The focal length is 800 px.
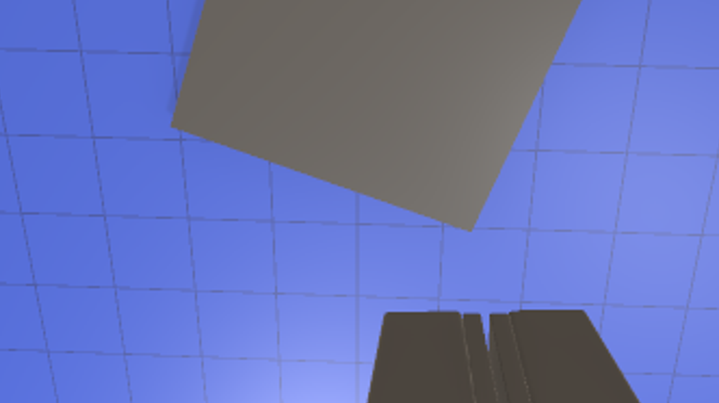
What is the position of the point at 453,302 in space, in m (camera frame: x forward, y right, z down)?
(0.200, 0.024, 0.025)

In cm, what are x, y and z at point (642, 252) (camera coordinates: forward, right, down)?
(19.0, 6.8, 1.2)

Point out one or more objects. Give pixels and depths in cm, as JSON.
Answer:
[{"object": "tile", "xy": [380, 14], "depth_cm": 16.4}]

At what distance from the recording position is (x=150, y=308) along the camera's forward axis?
207mm

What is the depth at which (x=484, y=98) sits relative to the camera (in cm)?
17.1

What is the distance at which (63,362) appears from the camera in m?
0.22

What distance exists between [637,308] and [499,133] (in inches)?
2.40

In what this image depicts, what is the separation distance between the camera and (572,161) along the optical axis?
0.593ft

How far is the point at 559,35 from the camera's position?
164 millimetres

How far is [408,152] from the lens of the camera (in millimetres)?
178

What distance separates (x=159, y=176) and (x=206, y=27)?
0.133 ft

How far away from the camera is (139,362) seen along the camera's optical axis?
215mm

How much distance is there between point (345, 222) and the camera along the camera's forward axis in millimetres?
192
